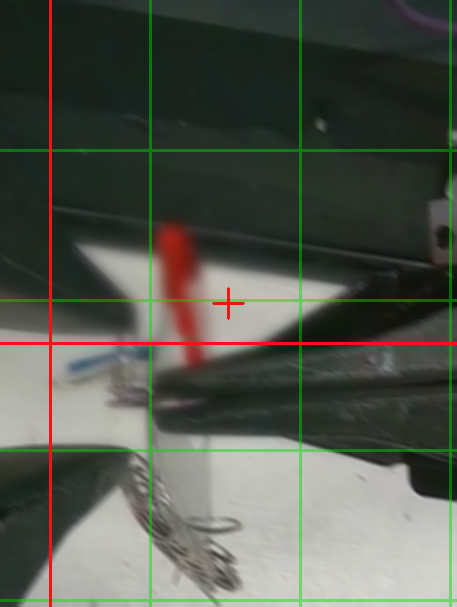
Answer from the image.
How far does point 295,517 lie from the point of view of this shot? 19.4 inches
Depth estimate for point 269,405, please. 6.1 inches
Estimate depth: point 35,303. 4.0 inches
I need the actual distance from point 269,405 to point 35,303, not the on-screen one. 2.6 inches
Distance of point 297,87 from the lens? 21.4 inches
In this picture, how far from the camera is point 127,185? 20.6 inches
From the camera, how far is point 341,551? 19.3 inches
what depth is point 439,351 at 6.0 inches
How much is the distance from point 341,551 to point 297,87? 12.0 inches
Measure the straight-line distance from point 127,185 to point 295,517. 9.4 inches
